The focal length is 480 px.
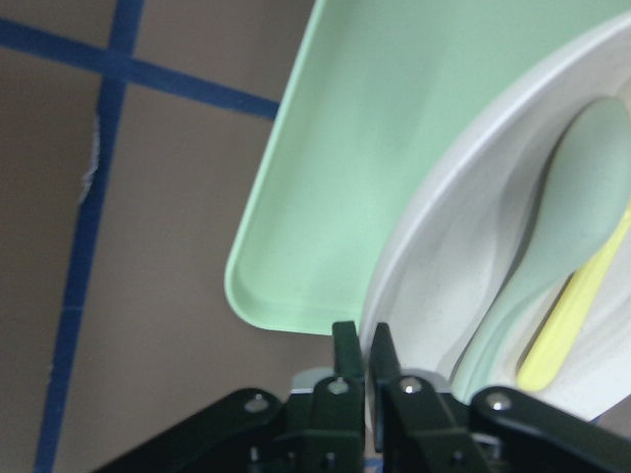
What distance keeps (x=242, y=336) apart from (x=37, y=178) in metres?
0.13

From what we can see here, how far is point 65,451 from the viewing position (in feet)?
0.89

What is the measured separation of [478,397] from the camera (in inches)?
4.29

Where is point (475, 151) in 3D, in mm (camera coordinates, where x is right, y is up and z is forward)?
(41, 22, 122)

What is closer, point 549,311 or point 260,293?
point 549,311

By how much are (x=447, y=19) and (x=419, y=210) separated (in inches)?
6.00

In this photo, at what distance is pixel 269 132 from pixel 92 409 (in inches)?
7.14

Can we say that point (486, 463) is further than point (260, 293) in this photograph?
No

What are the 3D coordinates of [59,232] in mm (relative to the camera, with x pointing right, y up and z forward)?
(-116, 2, 219)

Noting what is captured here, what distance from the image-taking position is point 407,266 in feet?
0.47

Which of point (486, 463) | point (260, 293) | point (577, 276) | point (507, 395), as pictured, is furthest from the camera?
point (260, 293)

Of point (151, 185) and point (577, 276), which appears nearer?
point (577, 276)

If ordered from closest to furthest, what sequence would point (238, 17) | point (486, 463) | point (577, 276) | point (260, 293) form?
point (486, 463), point (577, 276), point (238, 17), point (260, 293)

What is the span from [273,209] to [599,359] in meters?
0.17

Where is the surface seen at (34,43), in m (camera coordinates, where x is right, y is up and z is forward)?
(-0.109, 0.075, 0.186)

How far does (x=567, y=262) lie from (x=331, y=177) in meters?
0.13

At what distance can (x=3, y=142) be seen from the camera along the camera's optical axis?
0.20m

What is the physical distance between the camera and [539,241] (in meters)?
0.16

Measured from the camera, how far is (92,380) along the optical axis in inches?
10.16

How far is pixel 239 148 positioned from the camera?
23.0 centimetres

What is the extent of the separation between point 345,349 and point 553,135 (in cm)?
8.7

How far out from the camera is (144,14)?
0.19 metres

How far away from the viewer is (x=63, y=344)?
243 mm
